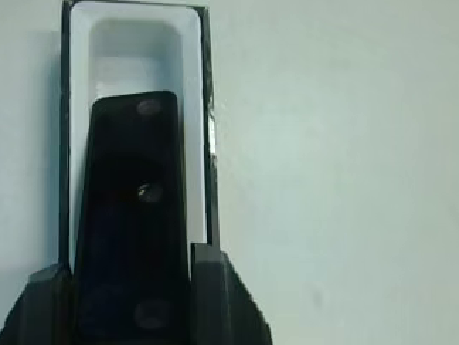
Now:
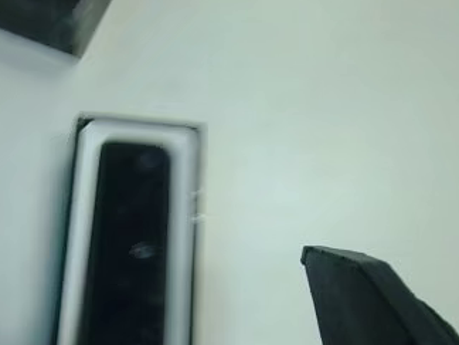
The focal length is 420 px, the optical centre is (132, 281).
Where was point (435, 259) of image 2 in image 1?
[452, 146]
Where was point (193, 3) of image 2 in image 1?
out of view
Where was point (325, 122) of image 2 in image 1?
[332, 4]
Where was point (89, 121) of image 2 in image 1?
[78, 1]
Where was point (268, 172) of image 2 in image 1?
[276, 61]
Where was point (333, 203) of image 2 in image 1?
[346, 92]
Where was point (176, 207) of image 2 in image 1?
[184, 96]
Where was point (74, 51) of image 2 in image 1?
out of view
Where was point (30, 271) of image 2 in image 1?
[27, 185]
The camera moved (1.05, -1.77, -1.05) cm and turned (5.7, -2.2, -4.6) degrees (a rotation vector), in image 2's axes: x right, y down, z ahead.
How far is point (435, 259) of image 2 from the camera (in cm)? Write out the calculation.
In image 1: (452, 146)
Lens distortion: small
With the camera's turn undone = (452, 146) rotated by (-5.7, 2.2, 4.6) degrees = (478, 214)
Disparity in y = 214 − 259 = -45 px
Pixels from centre = 214 − 281 = -67 px
Depth = (focal length × move down − pixels from centre × move ahead) ÷ disparity = (420 × (-1.77) − (-67) × (-1.05)) ÷ (-45) = (-743.4 − 70.35) ÷ (-45) = -813.75 ÷ (-45) = 18.1 cm
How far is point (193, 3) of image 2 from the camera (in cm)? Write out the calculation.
In image 1: out of view, so can't triangulate
Estimated depth ≈ 19.4 cm
